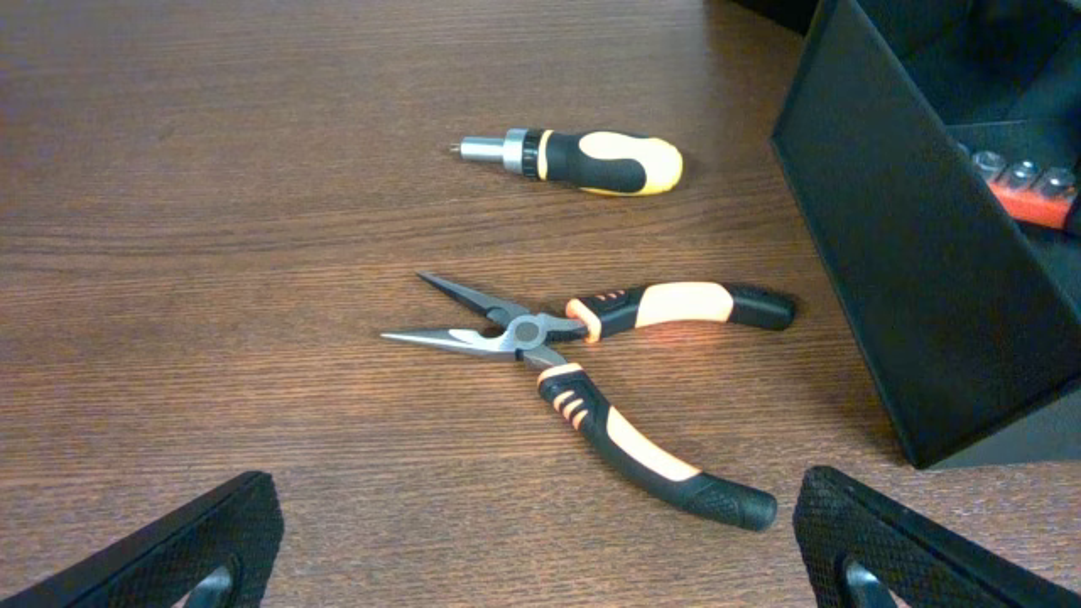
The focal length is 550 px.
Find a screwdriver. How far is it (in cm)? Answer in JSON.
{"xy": [613, 162], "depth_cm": 25.1}
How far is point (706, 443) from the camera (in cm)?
20.5
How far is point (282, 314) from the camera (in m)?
0.242
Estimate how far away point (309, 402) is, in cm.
21.9
